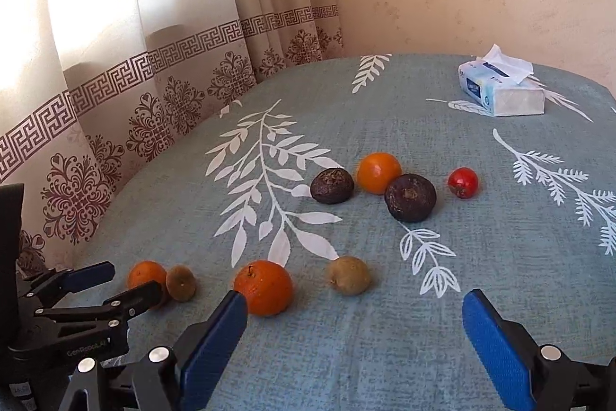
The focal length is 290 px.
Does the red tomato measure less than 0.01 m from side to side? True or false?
False.
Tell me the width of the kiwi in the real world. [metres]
0.027
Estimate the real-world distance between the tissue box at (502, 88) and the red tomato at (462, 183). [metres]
0.192
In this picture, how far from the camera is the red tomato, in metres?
0.234
